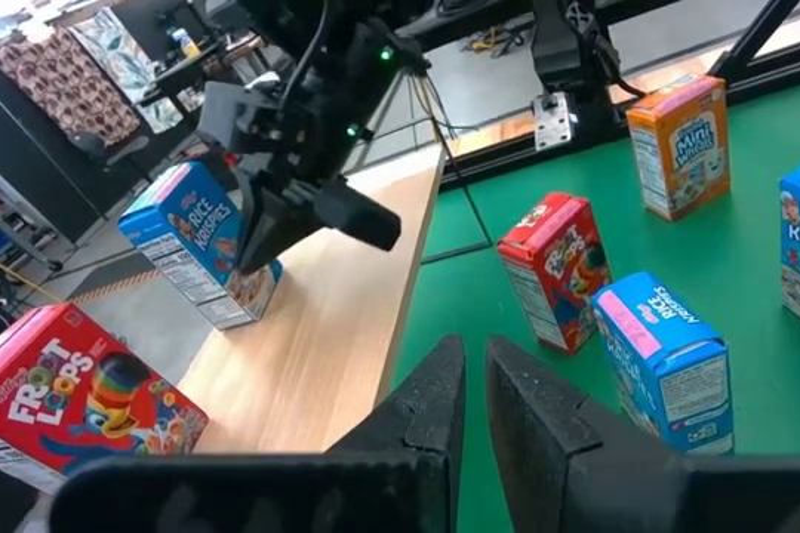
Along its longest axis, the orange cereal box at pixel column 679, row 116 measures 12.6 centimetres.
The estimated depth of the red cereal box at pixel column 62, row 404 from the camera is 25.4 centimetres.
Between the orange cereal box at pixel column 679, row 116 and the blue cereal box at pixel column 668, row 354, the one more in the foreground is the blue cereal box.
